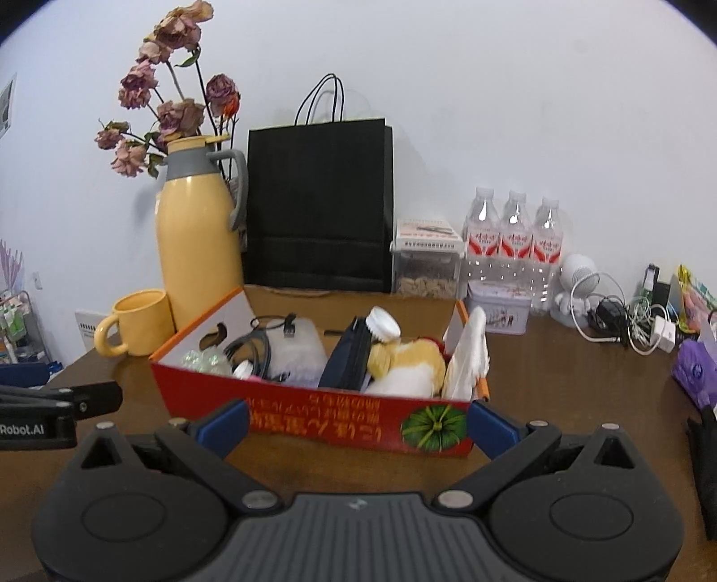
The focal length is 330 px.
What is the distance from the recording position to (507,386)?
385 mm

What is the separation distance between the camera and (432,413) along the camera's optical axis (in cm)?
26.1

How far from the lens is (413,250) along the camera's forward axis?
46.9 cm

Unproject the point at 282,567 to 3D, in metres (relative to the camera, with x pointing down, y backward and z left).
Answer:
(0.036, -0.038, 0.011)

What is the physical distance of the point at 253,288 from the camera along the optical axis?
493 millimetres

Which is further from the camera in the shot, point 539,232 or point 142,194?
point 142,194

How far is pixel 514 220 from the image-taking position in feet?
1.766

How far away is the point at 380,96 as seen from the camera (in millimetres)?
518

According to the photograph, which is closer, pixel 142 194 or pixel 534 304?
pixel 534 304

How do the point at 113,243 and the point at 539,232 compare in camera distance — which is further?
the point at 113,243

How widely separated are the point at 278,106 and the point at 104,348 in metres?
0.550

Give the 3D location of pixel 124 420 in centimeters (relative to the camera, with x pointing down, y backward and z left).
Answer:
(11.4, -30.6, 27.3)

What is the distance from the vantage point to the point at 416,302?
461 millimetres

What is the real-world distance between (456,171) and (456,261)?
0.200 m

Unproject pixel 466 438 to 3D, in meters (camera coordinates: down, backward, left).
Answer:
(0.101, -0.270, -0.094)

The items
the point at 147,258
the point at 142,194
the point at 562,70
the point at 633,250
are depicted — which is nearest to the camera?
the point at 562,70

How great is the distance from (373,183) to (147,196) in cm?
64.2

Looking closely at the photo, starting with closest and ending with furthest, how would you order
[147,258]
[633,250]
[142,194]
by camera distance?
[633,250] < [142,194] < [147,258]

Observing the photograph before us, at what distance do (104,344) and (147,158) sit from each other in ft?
1.173

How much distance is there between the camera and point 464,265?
0.565 metres

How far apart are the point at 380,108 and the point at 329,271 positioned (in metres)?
0.328

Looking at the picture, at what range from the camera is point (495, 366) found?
425mm

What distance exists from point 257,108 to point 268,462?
0.656 metres
